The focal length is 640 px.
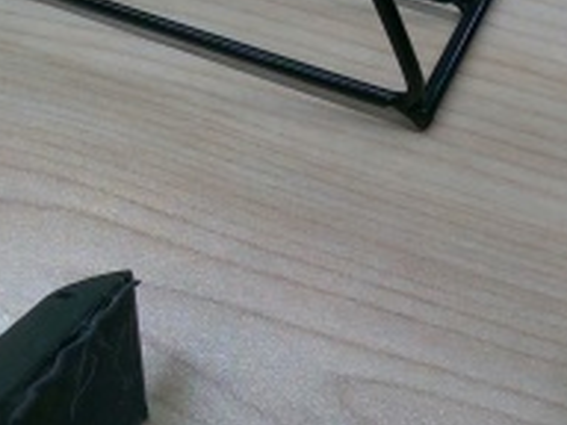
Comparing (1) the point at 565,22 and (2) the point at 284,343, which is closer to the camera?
(2) the point at 284,343

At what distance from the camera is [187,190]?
124mm

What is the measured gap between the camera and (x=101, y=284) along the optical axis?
0.280ft

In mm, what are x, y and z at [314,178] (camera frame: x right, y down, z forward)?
(6, -6, 123)

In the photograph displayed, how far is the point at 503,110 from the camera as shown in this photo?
0.128 metres

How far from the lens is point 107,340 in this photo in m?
0.078

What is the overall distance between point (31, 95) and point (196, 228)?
5.0cm

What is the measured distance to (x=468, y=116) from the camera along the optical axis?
0.420 feet

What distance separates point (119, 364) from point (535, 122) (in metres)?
0.092

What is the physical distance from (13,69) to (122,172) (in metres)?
0.039

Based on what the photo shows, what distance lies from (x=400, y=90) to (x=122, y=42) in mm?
62

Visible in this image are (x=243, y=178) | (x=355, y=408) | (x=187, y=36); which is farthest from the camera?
(x=187, y=36)

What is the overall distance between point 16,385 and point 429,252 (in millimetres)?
72

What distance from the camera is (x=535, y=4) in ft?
0.473

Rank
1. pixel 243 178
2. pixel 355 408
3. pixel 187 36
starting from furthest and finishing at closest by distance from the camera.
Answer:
1. pixel 187 36
2. pixel 243 178
3. pixel 355 408

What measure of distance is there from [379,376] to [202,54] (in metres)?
0.080

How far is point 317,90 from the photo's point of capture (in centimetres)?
13.4

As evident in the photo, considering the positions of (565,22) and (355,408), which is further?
(565,22)

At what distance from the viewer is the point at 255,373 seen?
0.103 metres

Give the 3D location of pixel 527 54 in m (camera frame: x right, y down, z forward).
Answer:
(0.052, -0.034, 0.136)

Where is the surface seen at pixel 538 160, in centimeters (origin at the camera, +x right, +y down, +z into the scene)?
(4.9, -1.0, 12.1)

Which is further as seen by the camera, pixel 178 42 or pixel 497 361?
pixel 178 42

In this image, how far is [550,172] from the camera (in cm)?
11.9
